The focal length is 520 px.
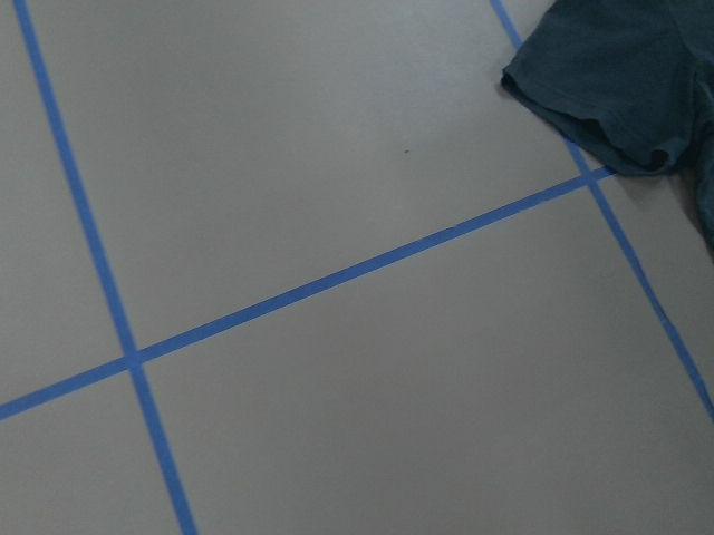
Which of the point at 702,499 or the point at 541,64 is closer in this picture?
the point at 702,499

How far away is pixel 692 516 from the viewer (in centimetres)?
40.2

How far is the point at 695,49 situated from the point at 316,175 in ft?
1.26

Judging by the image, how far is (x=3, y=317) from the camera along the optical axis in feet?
1.25

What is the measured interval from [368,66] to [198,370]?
0.30 m

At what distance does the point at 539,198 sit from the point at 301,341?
237 millimetres

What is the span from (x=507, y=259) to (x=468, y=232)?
0.129ft

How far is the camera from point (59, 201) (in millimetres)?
404

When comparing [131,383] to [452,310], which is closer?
[131,383]

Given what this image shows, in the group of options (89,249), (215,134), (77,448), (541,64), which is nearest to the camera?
(77,448)

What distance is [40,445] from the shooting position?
363 millimetres

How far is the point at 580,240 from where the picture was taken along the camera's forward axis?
444 millimetres

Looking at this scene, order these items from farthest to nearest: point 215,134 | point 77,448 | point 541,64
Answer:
point 541,64
point 215,134
point 77,448

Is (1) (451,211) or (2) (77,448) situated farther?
(1) (451,211)

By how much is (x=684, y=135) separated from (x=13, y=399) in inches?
23.33

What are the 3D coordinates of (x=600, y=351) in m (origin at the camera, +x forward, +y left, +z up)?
(0.424, -0.199, -0.066)

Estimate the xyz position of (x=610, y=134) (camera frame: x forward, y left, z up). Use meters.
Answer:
(0.461, -0.225, 0.121)

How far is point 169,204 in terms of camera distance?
41.3 cm

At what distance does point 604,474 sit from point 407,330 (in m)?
0.19

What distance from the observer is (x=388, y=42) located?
469 mm

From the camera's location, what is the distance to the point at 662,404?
0.42m

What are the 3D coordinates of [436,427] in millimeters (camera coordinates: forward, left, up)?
(396, -60, -120)

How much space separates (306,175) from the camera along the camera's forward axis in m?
0.43
